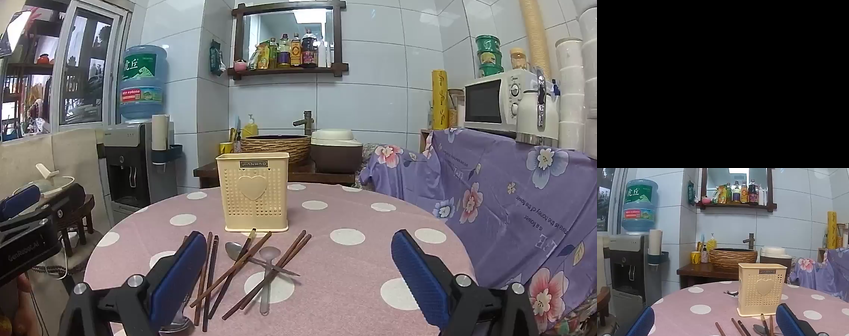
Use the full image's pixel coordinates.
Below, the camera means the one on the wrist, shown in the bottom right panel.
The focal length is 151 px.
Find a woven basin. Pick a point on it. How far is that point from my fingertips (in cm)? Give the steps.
Where the fingertips would meet: pixel (714, 301), depth ~ 13.1 cm
Woven basin: pixel (733, 257), depth ~ 102.8 cm
Forward = object depth - fingertip depth = 102.8 - 13.1 = 89.7 cm
Right of the fingertips ~ 12.6 cm
Down from the fingertips ~ -6.8 cm
Straight-line distance = sqrt(forward**2 + right**2 + down**2) = sqrt(89.7**2 + 12.6**2 + (-6.8)**2) = 90.8 cm
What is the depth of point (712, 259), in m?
1.128
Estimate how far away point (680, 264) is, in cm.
116.7
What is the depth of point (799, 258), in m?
1.008
